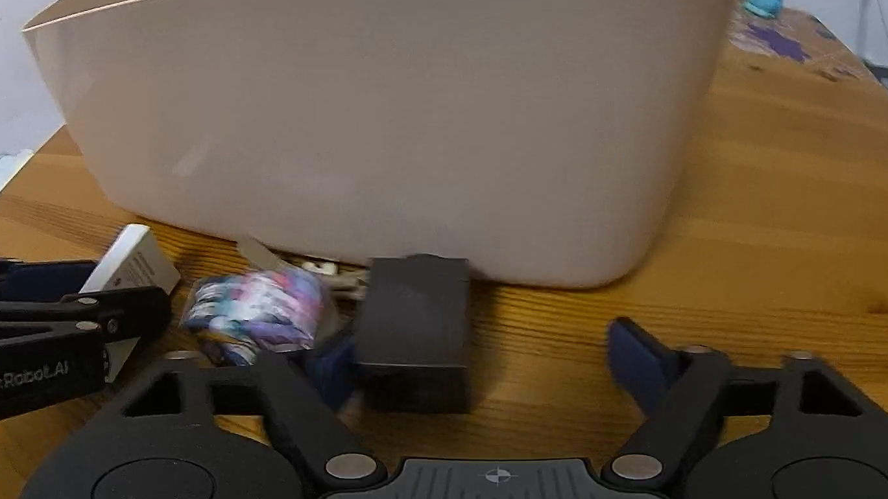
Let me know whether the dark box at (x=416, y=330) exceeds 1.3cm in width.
yes
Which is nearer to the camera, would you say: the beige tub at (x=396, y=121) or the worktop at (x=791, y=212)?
the beige tub
